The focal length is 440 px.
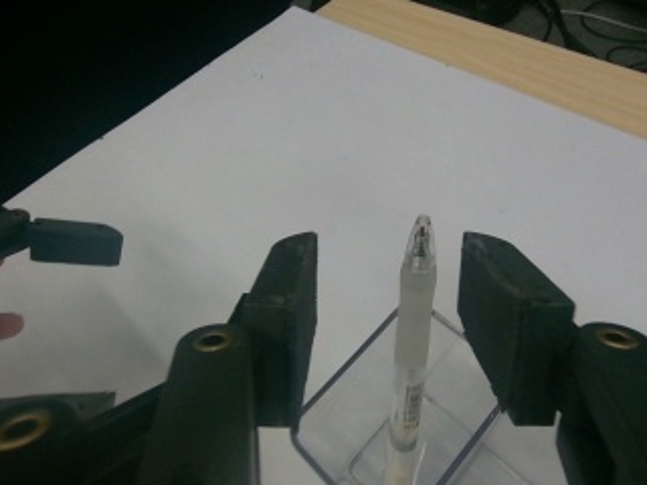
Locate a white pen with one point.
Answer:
(415, 334)

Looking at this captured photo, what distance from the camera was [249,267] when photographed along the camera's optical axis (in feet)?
0.96

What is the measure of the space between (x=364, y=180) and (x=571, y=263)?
0.14m

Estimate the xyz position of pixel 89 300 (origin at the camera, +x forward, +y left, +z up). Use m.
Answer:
(0.304, 0.156, -0.039)

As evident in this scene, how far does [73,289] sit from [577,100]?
40.9 cm

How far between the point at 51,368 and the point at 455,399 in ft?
0.80

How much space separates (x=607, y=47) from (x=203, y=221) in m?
1.41

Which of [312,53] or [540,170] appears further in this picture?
[312,53]

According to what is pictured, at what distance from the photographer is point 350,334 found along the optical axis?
0.25 m

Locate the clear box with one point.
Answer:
(328, 429)

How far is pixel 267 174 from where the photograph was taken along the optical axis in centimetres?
33.8

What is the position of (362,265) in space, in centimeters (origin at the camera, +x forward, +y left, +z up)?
(27.6, -2.5, -1.5)

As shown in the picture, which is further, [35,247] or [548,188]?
[548,188]

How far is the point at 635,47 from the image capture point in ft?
3.96

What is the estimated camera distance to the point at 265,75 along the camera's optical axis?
412 millimetres

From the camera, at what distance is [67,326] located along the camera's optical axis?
0.30 m

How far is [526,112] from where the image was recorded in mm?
321

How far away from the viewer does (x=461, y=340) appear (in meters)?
0.24

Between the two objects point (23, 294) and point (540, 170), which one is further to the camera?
point (23, 294)
